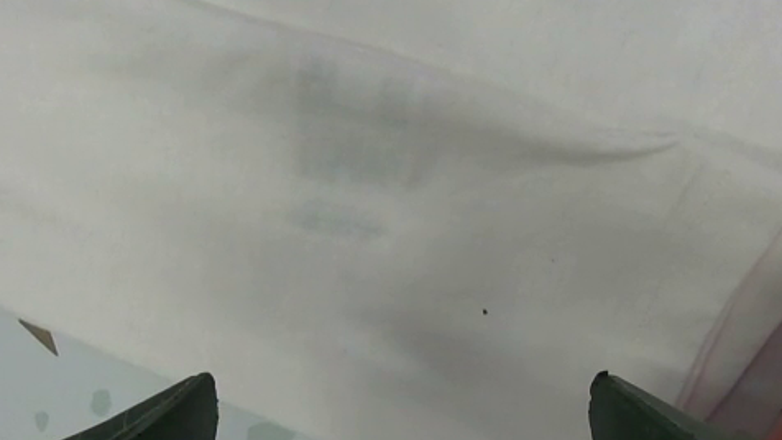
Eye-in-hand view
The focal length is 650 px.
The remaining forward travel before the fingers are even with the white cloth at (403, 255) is 2in.
